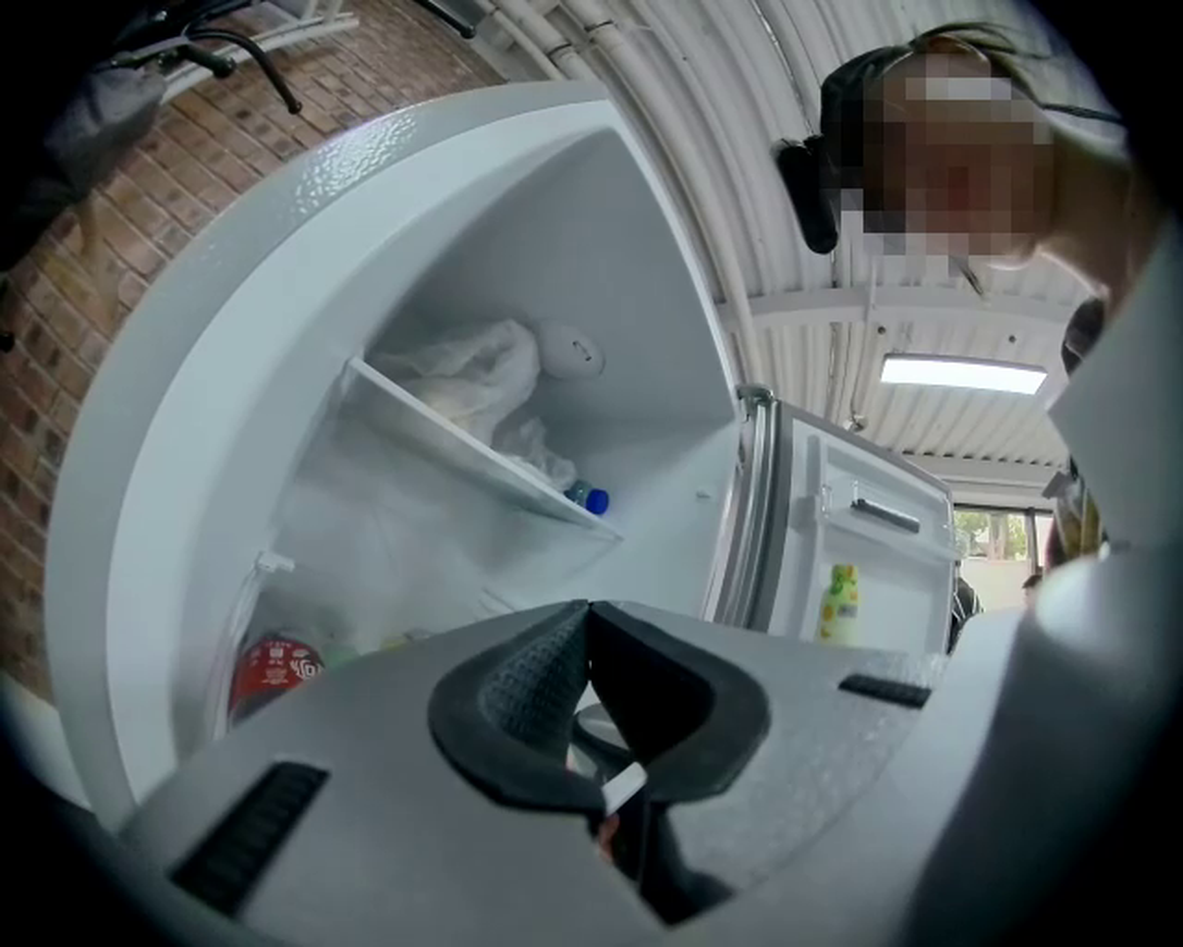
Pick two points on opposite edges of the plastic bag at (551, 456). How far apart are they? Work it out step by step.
Real span ≈ 12.3 cm
Edges: (509, 429), (576, 472)
Span in the image = sqrt((576 - 509)^2 + (472 - 429)^2) = 80 px
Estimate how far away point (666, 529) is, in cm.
41.7
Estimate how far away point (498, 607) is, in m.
0.52
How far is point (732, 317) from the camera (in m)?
1.36
